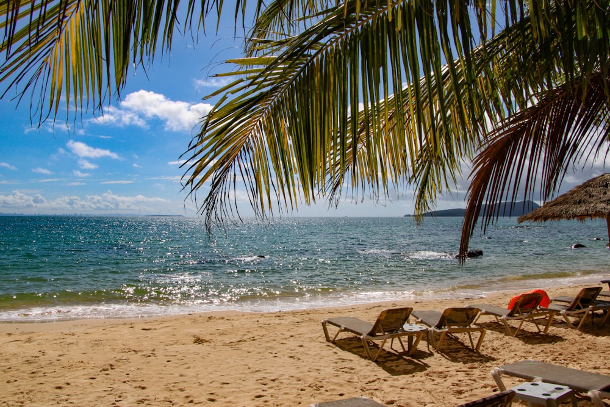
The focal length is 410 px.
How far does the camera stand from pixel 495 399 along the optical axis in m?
2.84

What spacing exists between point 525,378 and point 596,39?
11.6ft

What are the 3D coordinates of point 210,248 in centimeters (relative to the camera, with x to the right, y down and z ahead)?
(-957, 452, 4172)

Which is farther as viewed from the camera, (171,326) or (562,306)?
(171,326)

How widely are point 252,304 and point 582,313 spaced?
30.8 feet

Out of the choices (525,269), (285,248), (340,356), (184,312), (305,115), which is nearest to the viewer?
(305,115)

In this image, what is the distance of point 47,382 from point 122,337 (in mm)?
2655

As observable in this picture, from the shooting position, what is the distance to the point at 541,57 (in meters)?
1.36

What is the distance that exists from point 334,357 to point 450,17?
603cm

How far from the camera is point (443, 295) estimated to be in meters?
14.9

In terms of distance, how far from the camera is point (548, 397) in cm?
329

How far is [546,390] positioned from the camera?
11.4 feet

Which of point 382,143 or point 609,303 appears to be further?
point 609,303

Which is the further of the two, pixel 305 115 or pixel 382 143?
pixel 382 143

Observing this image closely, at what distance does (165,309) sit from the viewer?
1281 cm

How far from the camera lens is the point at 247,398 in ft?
16.0

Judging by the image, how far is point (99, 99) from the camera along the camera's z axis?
1.03 m

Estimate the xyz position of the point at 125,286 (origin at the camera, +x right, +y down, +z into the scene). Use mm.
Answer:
(-7607, 3513, 17391)

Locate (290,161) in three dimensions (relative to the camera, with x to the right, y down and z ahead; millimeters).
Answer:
(-44, -129, 1261)

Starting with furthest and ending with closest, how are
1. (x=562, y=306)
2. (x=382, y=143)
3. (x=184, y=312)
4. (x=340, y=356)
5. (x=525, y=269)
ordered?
(x=525, y=269) → (x=184, y=312) → (x=562, y=306) → (x=340, y=356) → (x=382, y=143)

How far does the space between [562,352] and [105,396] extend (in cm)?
627

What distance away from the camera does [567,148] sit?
1.92 m

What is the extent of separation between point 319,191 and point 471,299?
1286 centimetres
